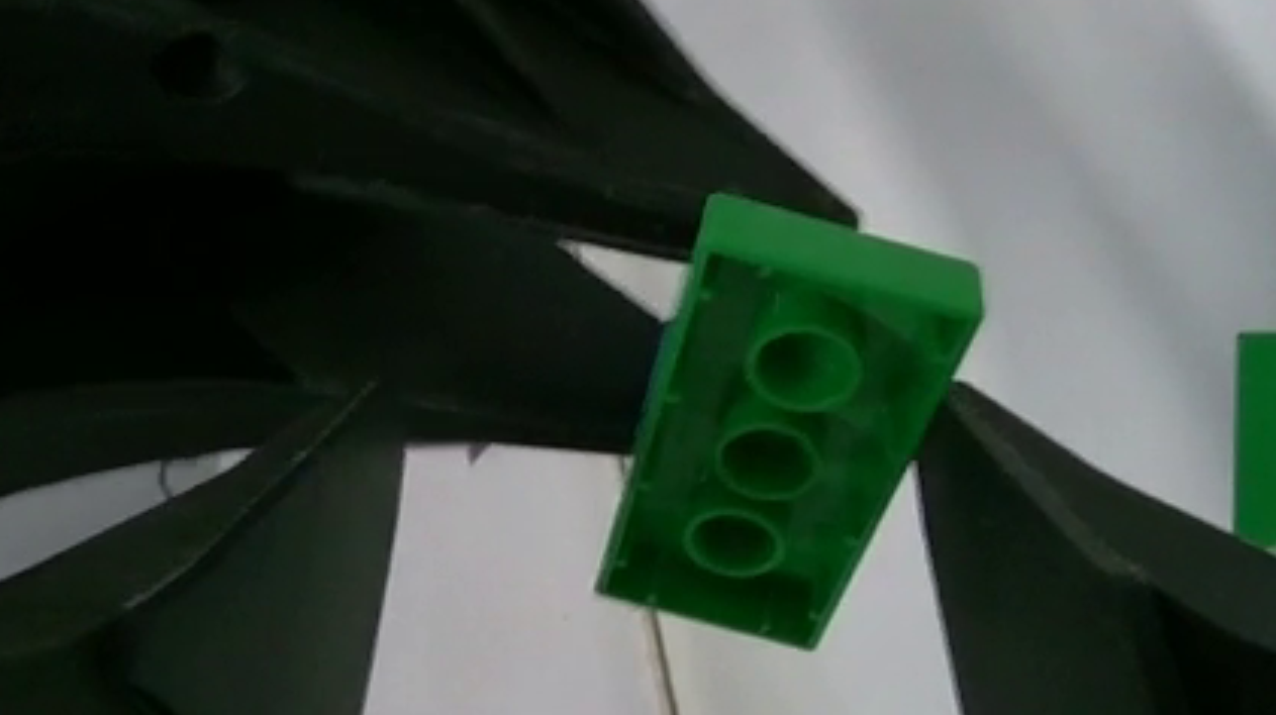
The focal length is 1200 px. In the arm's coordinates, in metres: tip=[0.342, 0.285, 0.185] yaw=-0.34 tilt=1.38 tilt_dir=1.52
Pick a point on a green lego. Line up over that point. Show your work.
Green lego: pixel (795, 416)
Where the gripper would land: (657, 405)
Error right in the image: about 0.015 m
Error up in the image: about -0.003 m
Image right, in the arm's axes = (cos(yaw), sin(yaw)) = (cos(-0.34), sin(-0.34)) = (0.943, -0.333)
Image up, in the arm's axes = (-sin(yaw), cos(yaw)) = (0.333, 0.943)
Move = error right * image right + error up * image up = 0.015 * (0.943, -0.333) + (-0.003) * (0.333, 0.943) = (0.013, -0.008) m
Target = tip + move = (0.342, 0.285) + (0.013, -0.008) = (0.355, 0.277) m
Distance to move = sqrt(0.013^2 + (-0.008)^2) = 0.015 m
Already lined up (within 0.02 m)? 0.015 < 0.02, so yes
